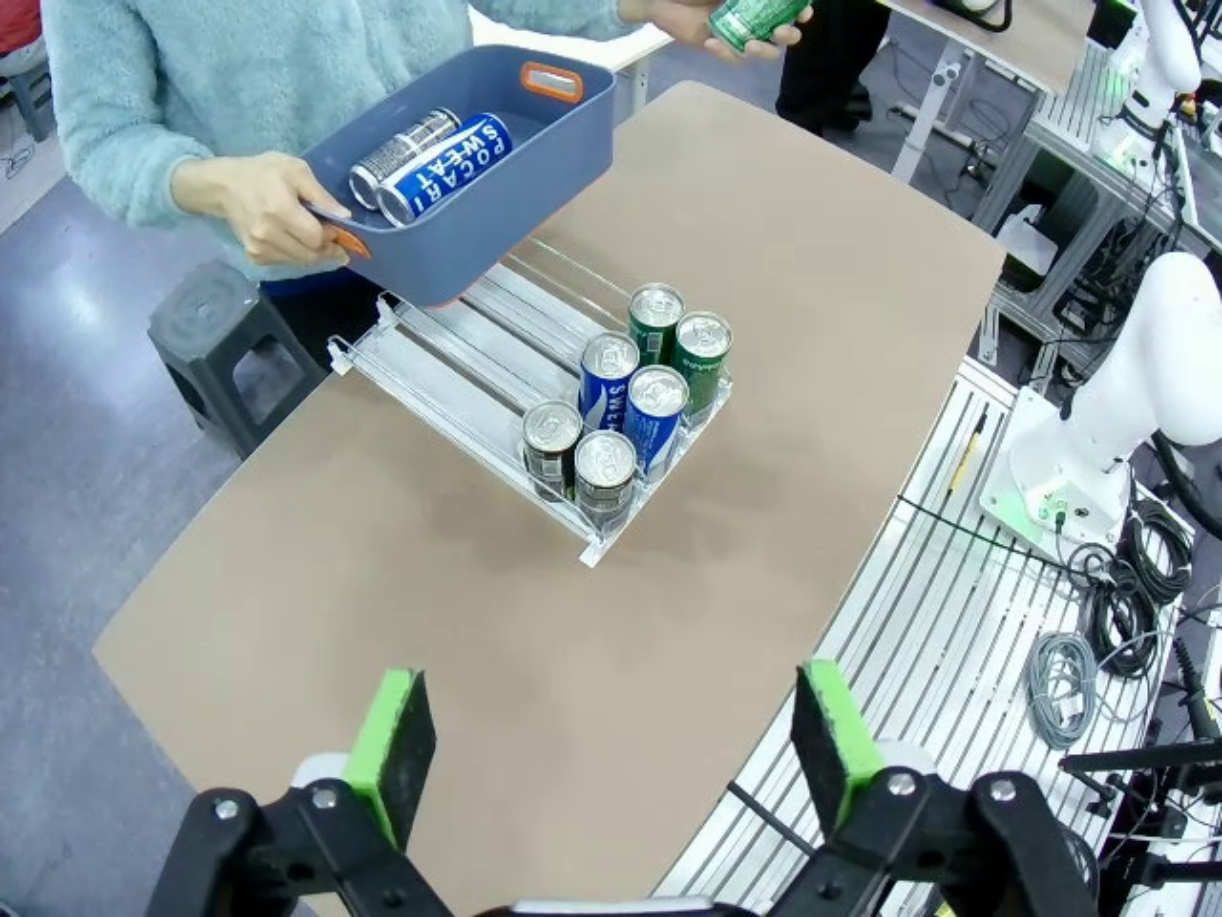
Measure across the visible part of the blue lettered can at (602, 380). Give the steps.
True span ≈ 4.0 cm
Edge pixels: (583, 379), (628, 383)
Span in the image = √((628 - 583)² + (383 - 379)²) = 45 px
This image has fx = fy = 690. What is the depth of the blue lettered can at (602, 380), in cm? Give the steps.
Depth = focal length · true span / span in the image = 690 · 4.0 / 45 = 61.3 cm
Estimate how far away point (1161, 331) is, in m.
0.552
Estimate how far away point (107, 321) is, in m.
1.803
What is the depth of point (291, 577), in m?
0.636
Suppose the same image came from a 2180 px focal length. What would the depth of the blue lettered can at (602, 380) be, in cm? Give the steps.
Depth = focal length · true span / span in the image = 2180 · 4.0 / 45 = 193.8 cm
